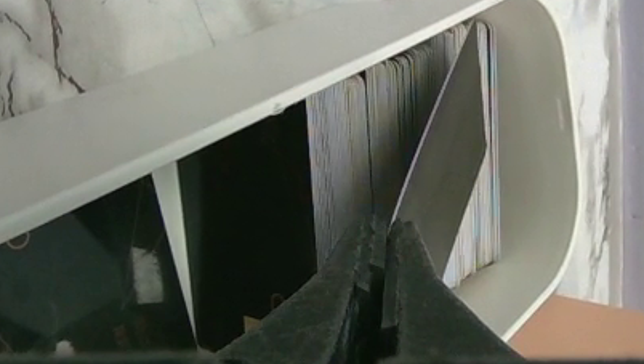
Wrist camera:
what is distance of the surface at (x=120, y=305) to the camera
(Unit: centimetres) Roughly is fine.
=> Roughly 20 centimetres.
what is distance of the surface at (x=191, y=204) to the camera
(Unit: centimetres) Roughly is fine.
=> Roughly 22 centimetres.
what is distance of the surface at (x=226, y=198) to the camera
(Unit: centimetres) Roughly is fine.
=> Roughly 21 centimetres.
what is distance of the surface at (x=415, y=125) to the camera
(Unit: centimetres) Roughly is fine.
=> Roughly 21 centimetres.
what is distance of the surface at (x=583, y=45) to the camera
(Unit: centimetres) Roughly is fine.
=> Roughly 40 centimetres.
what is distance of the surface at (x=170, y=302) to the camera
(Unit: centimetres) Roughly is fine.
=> Roughly 21 centimetres.
